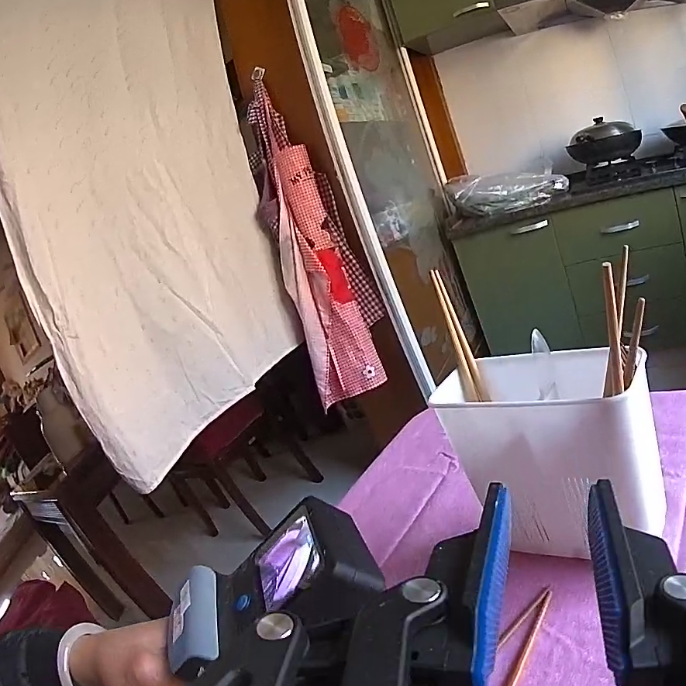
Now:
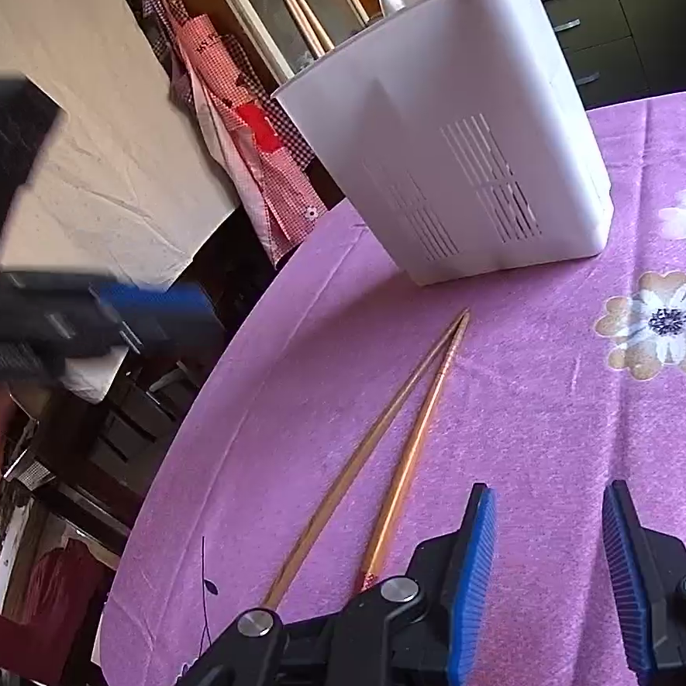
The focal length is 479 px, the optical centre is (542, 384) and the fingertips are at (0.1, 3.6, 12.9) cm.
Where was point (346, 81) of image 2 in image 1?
[500, 427]
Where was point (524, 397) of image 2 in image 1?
[591, 665]
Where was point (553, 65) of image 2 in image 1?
[652, 444]
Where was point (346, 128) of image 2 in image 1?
[490, 451]
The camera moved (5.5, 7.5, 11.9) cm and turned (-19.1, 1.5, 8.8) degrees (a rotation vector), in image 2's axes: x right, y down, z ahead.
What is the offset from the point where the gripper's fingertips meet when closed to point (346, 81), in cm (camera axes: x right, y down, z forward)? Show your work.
In image 1: (500, 427)
Lens distortion: too large to triangulate
Depth by eye ≈ 18.1 cm
Right of the camera ≈ -9.4 cm
Down from the camera ≈ -14.5 cm
From the fingertips = (right, down, depth) − fingertips = (-9.4, -14.5, 18.1) − (0.1, 3.6, 12.9) = (-9.5, -18.1, 5.2) cm
Between the fingers? no
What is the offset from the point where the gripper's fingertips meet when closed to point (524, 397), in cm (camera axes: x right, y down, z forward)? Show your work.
In image 1: (591, 665)
Lens distortion: too large to triangulate
Depth by eye ≈ 20.9 cm
Right of the camera = (x − centre x) × depth / focal length = (524 − 542) × 20.9 / 479 = -0.8 cm
Down from the camera = (y − centre y) × depth / focal length = (397 − 384) × 20.9 / 479 = 0.6 cm
From the fingertips = (right, down, depth) − fingertips = (-0.8, 0.6, 20.9) − (0.1, 3.6, 12.9) = (-0.9, -3.0, 8.0) cm
Between the fingers? no
